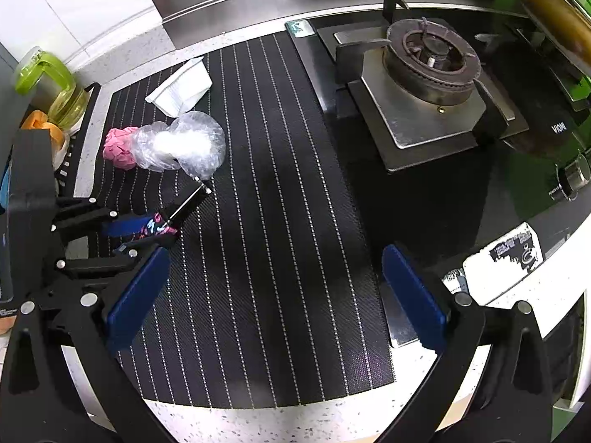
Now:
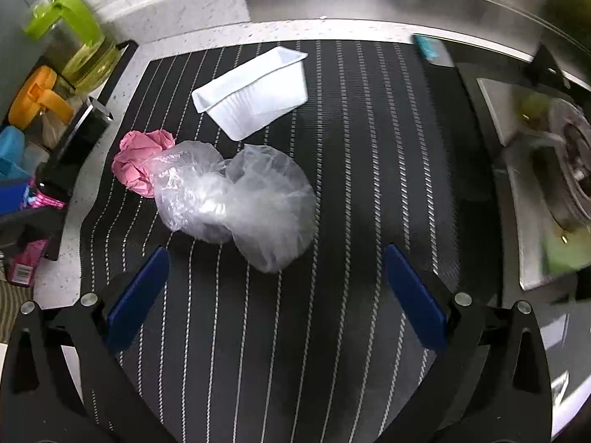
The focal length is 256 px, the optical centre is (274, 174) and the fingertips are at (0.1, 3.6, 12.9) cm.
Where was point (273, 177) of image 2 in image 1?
[193, 123]
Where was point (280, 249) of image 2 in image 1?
[208, 161]
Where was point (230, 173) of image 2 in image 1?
[172, 128]
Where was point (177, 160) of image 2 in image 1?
[142, 131]
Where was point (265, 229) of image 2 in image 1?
[198, 152]
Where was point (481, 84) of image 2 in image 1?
[337, 37]
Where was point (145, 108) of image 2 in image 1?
[117, 119]
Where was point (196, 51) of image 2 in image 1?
[143, 78]
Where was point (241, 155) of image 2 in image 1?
[177, 119]
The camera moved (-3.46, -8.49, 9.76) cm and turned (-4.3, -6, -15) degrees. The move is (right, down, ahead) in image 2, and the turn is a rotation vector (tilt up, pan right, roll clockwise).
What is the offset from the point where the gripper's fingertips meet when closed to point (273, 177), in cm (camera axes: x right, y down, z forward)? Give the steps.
Match in image 1: (193, 123)
Lens distortion: small
Without the rotation = (193, 123) rotated by (4.3, 6, 15) degrees = (238, 89)
Shift in y = 89 - 177 = -88 px
Pixels from centre = 89 - 174 = -85 px
Depth = (focal length × move down - pixels from centre × move ahead) / shift = (256 × (-8.49) - (-85) × 9.76) / (-88) = (-2173.44 - (-829.6)) / (-88) = -1343.84 / (-88) = 15.3 cm
Right of the camera = (x - centre x) × depth / focal length = (273 - 274) × 15.3 / 256 = -0.1 cm
Down from the camera = (y - centre y) × depth / focal length = (177 - 174) × 15.3 / 256 = 0.2 cm
Offset = (right, down, depth) - fingertips = (-0.1, 0.2, 15.3) - (0.1, 3.6, 12.9) = (-0.2, -3.4, 2.4) cm
Would the fingertips close on that exact spot? no
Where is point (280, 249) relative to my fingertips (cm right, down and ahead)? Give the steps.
Match in image 1: (208, 161)
Lens distortion: small
Without the rotation = (208, 161) rotated by (4.3, 6, 15) degrees = (243, 129)
Shift in y = 129 - 249 = -120 px
Pixels from centre = 129 - 174 = -45 px
Depth = (focal length × move down - pixels from centre × move ahead) / shift = (256 × (-8.49) - (-45) × 9.76) / (-120) = (-2173.44 - (-439.2)) / (-120) = -1734.24 / (-120) = 14.5 cm
Right of the camera = (x - centre x) × depth / focal length = (280 - 274) × 14.5 / 256 = 0.3 cm
Down from the camera = (y - centre y) × depth / focal length = (249 - 174) × 14.5 / 256 = 4.2 cm
Offset = (right, down, depth) - fingertips = (0.3, 4.2, 14.5) - (0.1, 3.6, 12.9) = (0.2, 0.6, 1.6) cm
Would the fingertips close on that exact spot? maybe
